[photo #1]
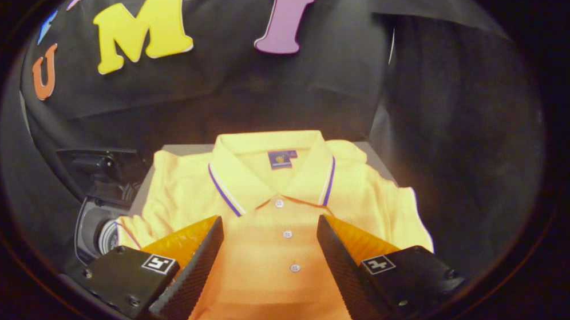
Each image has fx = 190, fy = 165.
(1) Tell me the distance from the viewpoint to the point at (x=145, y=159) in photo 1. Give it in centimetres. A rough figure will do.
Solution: 31
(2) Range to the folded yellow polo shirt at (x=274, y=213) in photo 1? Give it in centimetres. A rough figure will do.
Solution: 21
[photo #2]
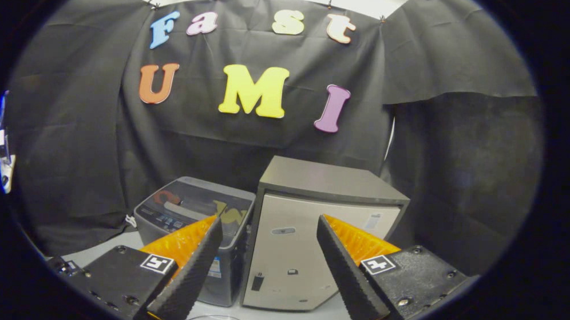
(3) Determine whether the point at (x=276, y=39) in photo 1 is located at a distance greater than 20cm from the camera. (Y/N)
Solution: Y
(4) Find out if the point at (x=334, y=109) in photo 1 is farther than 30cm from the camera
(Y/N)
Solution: Y
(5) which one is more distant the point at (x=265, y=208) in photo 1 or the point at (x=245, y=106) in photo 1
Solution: point at (x=245, y=106) in photo 1
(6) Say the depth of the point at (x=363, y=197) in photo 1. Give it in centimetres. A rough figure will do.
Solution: 22
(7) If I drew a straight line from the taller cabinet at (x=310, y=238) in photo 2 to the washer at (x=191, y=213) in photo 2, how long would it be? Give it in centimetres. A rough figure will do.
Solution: 43
